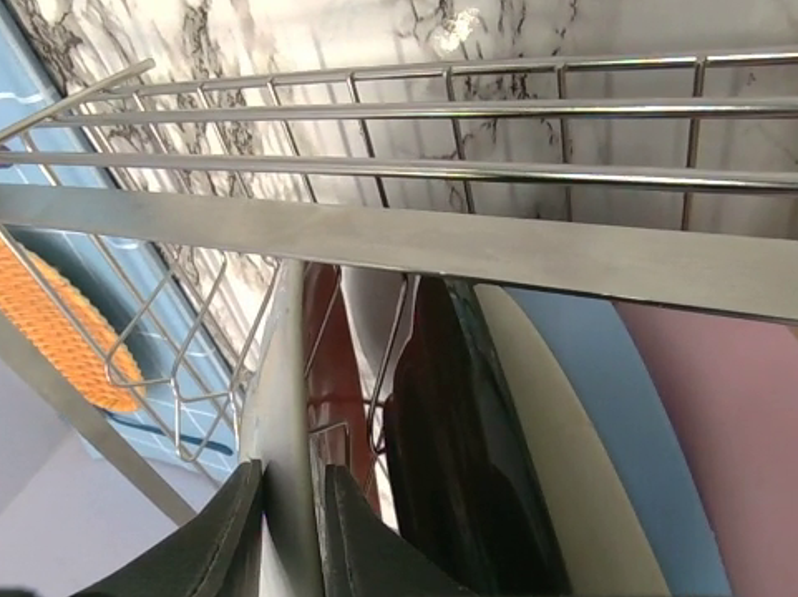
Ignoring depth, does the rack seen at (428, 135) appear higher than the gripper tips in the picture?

yes

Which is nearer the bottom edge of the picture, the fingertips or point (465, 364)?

the fingertips

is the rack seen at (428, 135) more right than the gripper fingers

yes

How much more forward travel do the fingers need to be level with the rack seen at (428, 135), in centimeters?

about 12.3cm

